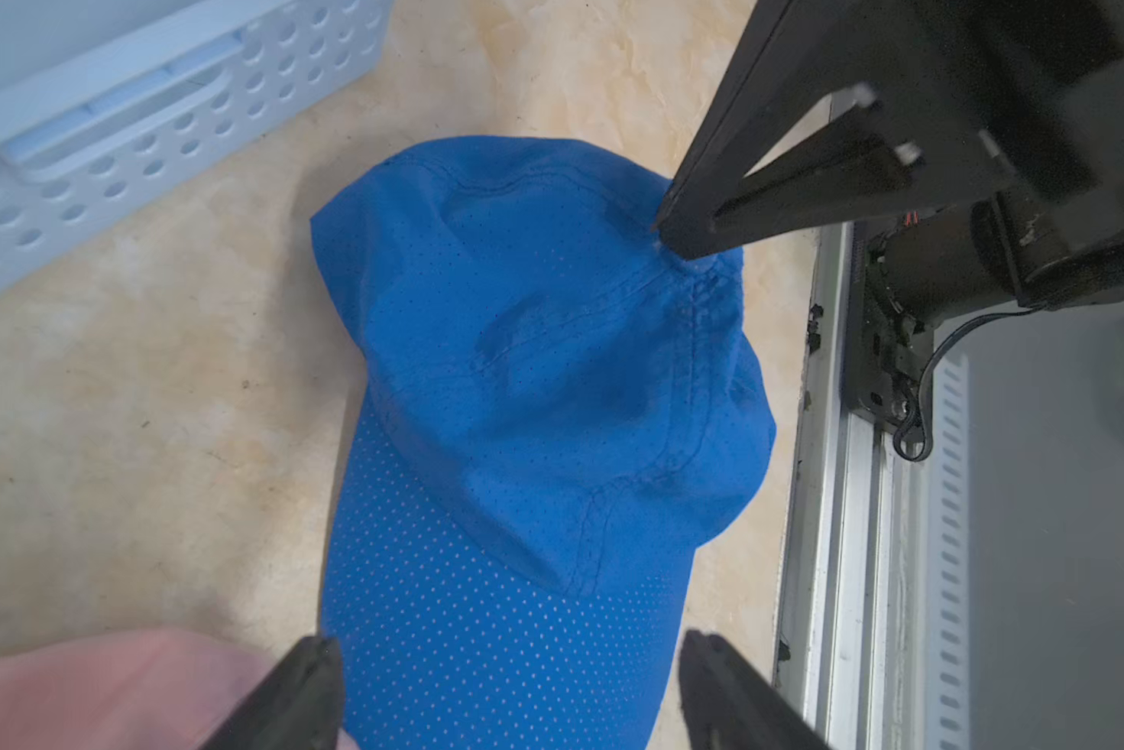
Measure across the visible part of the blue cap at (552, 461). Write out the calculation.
True span ≈ 14.7 cm
Edges: (347, 467), (768, 456)
Apparent span = √((768 - 347)² + (467 - 456)²) = 421 px
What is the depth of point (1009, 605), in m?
0.335
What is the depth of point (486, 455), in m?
0.146
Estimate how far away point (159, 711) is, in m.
0.134
